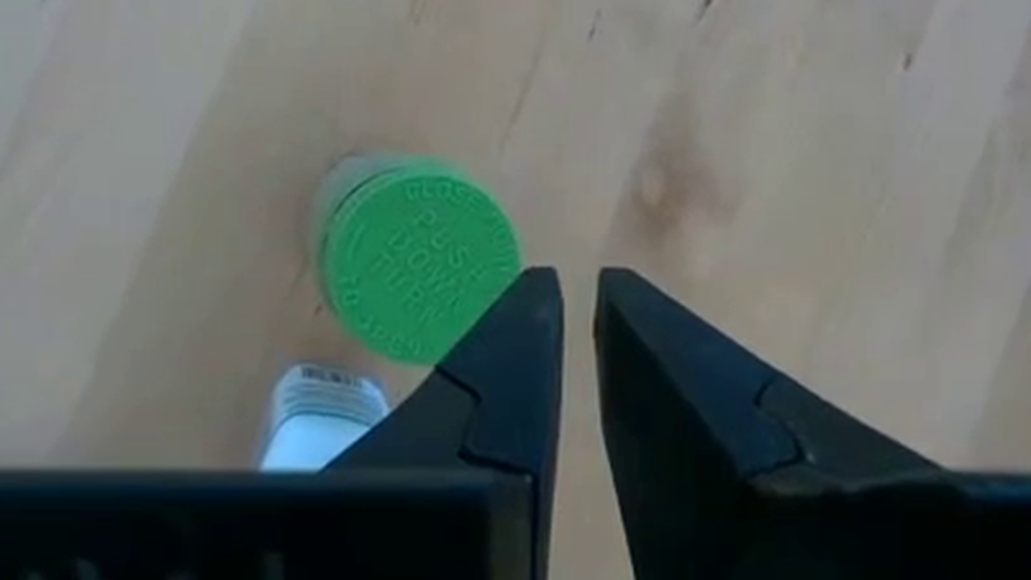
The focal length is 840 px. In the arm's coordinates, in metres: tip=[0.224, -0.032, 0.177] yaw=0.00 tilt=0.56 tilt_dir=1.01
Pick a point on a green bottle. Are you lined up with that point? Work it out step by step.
Green bottle: at (414, 257)
Where the gripper would land: (429, 300)
Error right in the image ≈ -0.003 m
Error up in the image ≈ 0.009 m
Image right, in the arm's axes = (cos(yaw), sin(yaw)) = (cos(0.00), sin(0.00)) = (1.000, 0.000)
Image up, in the arm's axes = (-sin(yaw), cos(yaw)) = (0.000, 1.000)
Move = error right · image right + error up · image up = -0.003 · (1.000, 0.000) + 0.009 · (0.000, 1.000) = (-0.003, 0.009) m
New position = tip + move = (0.224, -0.032) + (-0.003, 0.009) = (0.221, -0.023) m
Distance to move = √((-0.003)² + 0.009²) = 0.009 m
Lined up (within 0.02 m)? 0.009 < 0.02, so yes
